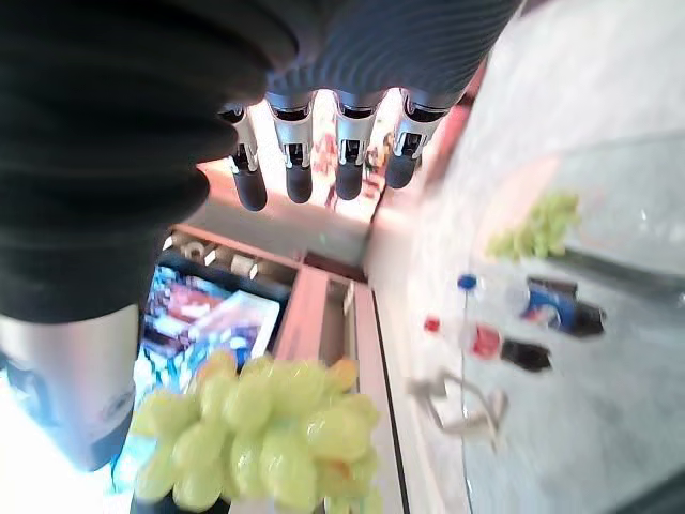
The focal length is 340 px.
Q: Say how far the surface at (488, 332) is from the surface at (410, 45).
a. 0.205 m
b. 0.421 m
c. 0.602 m
d. 0.294 m
A: c
Q: Estimate the distance between the camera and the surface at (558, 322).
a. 0.543 m
b. 0.891 m
A: a
Q: distance from the surface at (196, 479) to the surface at (367, 60)?
a. 0.067 m
b. 0.231 m
c. 0.153 m
d. 0.101 m
A: c
Q: With the surface at (410, 45) as zero, what's the depth of the surface at (565, 317)?
a. 0.460 m
b. 0.113 m
c. 0.228 m
A: a
